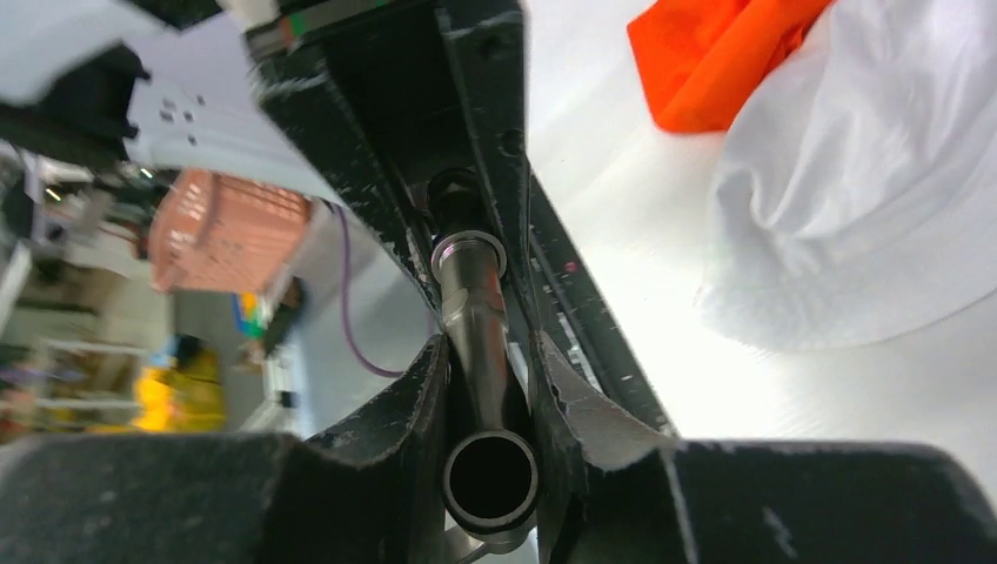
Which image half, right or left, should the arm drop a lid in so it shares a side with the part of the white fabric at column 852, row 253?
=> Right
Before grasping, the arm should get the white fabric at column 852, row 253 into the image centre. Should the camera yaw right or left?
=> Right
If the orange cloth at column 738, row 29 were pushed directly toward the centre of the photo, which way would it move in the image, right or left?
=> Left
